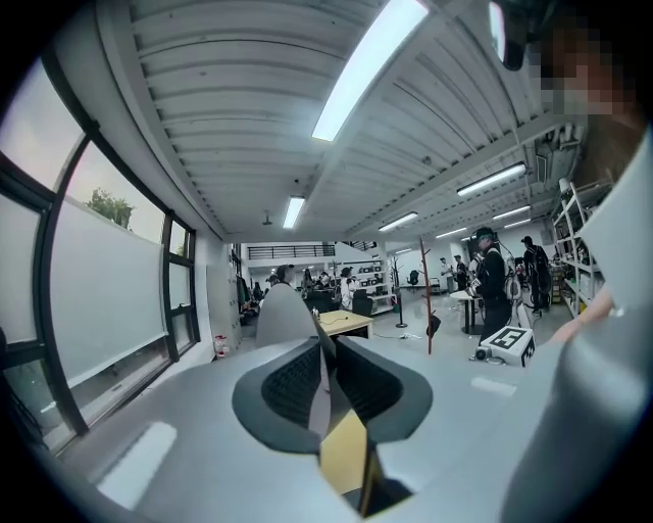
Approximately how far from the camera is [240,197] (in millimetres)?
2401

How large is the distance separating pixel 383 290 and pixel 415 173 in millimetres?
3555

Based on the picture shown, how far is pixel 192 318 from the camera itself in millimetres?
2293

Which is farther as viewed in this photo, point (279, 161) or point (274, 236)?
point (274, 236)

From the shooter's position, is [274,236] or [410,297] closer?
[274,236]

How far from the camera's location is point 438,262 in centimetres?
494.0

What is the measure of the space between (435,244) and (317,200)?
4679 mm

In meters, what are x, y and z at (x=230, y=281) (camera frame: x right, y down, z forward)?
(-1.990, 0.417, 2.839)

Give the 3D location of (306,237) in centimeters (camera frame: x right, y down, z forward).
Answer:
(-62.4, -71.0, 456.6)

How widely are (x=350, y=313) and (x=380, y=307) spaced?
8.935ft

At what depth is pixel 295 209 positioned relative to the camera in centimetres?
238.4

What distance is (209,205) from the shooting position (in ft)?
7.93

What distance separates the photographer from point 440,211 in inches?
152.82

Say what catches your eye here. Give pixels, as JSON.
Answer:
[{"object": "shade", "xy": [318, 403]}]

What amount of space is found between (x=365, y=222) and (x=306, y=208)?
2040mm

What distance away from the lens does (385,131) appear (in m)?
1.40

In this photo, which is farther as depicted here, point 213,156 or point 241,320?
point 241,320

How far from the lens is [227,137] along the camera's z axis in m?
1.20
